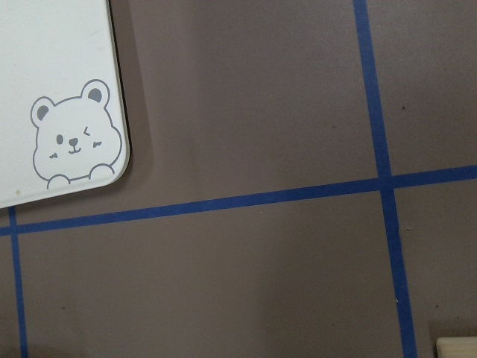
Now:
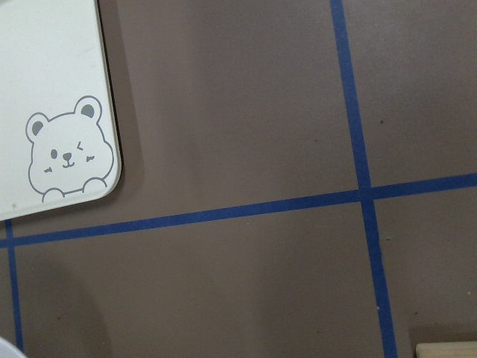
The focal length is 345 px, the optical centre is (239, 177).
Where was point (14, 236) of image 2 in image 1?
[18, 223]
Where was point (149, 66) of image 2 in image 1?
[159, 49]
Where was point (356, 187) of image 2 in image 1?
[375, 175]
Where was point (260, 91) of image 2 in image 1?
[276, 75]
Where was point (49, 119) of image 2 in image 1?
[55, 104]
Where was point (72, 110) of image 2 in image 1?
[79, 94]
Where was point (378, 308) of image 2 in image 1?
[397, 301]
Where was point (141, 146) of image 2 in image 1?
[151, 132]
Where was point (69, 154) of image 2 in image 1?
[75, 140]
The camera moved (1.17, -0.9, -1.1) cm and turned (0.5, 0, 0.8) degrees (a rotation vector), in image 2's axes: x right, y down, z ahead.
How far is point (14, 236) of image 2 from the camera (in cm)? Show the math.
Same point in image 1: (18, 223)
Lens distortion: small
Corrected for the turn = (18, 223) rotated by (-0.5, 0, -0.8) degrees = (18, 229)
Disparity in y = 229 - 236 = -7 px, too small to triangulate
Depth ≈ 40.0 cm
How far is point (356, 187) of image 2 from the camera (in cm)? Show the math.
Same point in image 1: (375, 175)
Lens distortion: small
Corrected for the turn = (375, 175) rotated by (-0.5, 0, -0.8) degrees = (375, 176)
Disparity in x = 375 - 356 = 19 px
Pixels from centre = 375 - 239 = 136 px
Depth = (focal length × move right - pixels from centre × move ahead) / disparity = (345 × 1.17 - 136 × (-1.1)) / 19 = (403.65 - (-149.6)) / 19 = 553.25 / 19 = 29.1 cm
